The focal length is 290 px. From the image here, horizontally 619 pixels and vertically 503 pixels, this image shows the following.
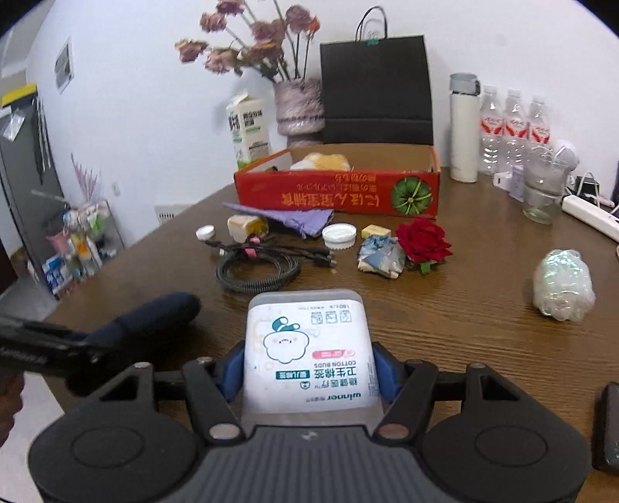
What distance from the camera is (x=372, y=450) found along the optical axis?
0.050 meters

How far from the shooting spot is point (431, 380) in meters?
0.079

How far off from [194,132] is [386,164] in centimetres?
75.1

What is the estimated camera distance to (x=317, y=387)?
105mm

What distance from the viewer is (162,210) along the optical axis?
48.51 inches

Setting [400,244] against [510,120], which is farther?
[510,120]

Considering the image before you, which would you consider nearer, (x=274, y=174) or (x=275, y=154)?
(x=274, y=174)

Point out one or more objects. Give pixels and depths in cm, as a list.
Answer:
- cotton-bud box (308, 349): 11.3 cm
- crumpled wrapper (381, 254): 26.7 cm

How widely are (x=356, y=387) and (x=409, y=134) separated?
1.951 ft

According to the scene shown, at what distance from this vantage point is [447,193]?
1.519 feet

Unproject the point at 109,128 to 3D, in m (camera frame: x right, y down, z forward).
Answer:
(-1.058, -0.786, 1.076)

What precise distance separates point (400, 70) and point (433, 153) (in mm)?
214

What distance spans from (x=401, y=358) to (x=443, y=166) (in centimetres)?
60.3

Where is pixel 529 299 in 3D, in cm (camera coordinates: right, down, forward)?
(21.5, 2.1, 22.3)

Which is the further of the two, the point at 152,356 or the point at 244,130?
the point at 244,130

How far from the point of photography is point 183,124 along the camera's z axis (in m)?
0.904

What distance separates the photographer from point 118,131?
106.3 centimetres

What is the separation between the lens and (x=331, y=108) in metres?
0.584
